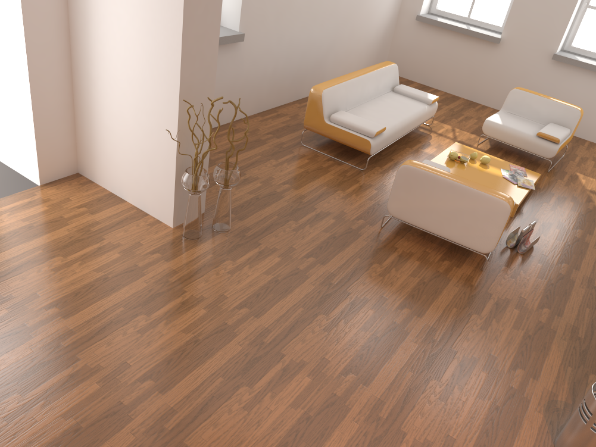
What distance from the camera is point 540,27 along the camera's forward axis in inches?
291

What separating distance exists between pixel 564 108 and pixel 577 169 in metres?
0.77

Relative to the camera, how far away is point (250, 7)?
5.41m

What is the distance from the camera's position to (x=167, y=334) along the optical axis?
10.2 ft

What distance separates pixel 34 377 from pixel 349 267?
2.20 metres

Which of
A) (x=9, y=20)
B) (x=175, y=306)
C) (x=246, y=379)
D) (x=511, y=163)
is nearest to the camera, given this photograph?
(x=246, y=379)

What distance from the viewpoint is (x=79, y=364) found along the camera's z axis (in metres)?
2.82

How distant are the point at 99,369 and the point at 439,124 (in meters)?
5.62

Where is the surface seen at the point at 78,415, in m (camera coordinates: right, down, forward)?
(-1.06, 0.93, 2.57)

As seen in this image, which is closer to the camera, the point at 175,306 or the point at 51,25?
the point at 175,306

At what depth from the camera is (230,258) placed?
3.83 m

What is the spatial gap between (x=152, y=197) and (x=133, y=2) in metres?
1.38

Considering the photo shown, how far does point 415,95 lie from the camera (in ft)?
21.7

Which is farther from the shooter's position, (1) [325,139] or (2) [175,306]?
(1) [325,139]

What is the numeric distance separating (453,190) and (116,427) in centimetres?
283

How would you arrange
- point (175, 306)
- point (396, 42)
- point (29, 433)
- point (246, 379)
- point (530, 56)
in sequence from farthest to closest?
point (396, 42) → point (530, 56) → point (175, 306) → point (246, 379) → point (29, 433)

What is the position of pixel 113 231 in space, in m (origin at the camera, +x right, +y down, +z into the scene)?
(-1.35, 0.06, 3.86)

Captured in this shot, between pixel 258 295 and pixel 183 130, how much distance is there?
125 cm

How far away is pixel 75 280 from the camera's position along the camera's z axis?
3361 mm

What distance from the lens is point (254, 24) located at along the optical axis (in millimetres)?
5579

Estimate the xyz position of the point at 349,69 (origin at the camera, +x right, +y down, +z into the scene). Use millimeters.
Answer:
(760, -2281, 7834)

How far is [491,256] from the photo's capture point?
4.45m

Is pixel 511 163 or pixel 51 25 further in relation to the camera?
pixel 511 163
